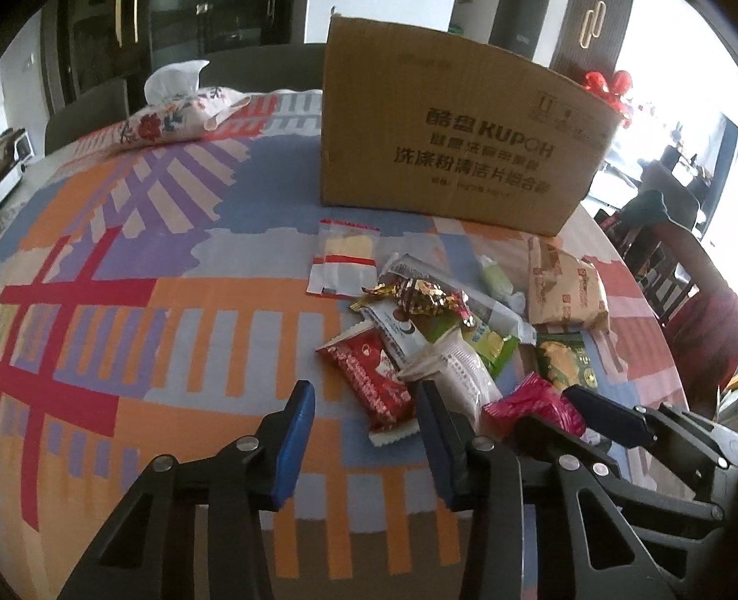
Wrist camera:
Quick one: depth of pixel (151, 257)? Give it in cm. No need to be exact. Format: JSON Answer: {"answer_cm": 18}
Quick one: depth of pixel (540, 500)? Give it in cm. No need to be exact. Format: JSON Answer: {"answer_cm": 6}
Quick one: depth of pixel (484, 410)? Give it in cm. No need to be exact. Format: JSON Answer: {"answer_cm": 12}
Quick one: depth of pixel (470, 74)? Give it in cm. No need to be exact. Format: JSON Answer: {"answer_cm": 14}
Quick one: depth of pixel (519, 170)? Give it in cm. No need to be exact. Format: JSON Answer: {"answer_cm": 19}
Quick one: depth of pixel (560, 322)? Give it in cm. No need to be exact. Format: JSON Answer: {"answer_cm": 17}
